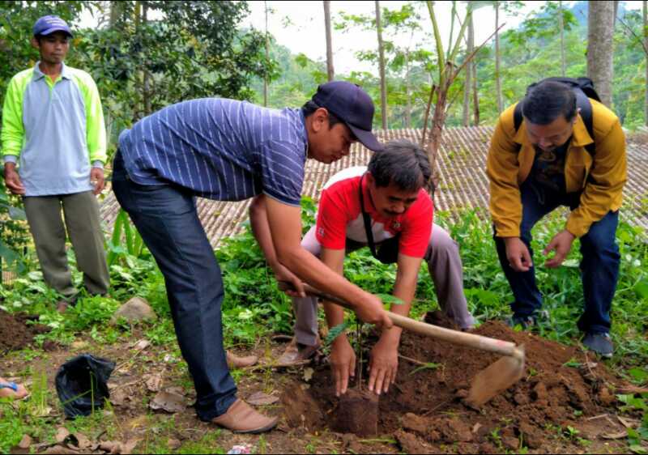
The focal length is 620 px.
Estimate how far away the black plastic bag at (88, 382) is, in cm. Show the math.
Edges: (84, 353), (84, 416)
Real size ≈ 28.9 cm
Size in the image = 416 - 353 = 63 px
Distance from the camera = focal length * real size / size in the image = 620 * 28.9 / 63 = 284.4 cm
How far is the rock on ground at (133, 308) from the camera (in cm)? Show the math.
Edges: (111, 319), (155, 313)
Real size ≈ 29.1 cm
Size in the image = sqrt((155 - 111)^2 + (319 - 313)^2) = 44 px
Distance from the camera = focal length * real size / size in the image = 620 * 29.1 / 44 = 410.0 cm
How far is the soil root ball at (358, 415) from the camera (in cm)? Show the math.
Edges: (356, 388), (356, 435)
Real size ≈ 21.0 cm
Size in the image = 435 - 388 = 47 px
Distance from the camera = focal length * real size / size in the image = 620 * 21.0 / 47 = 277.0 cm
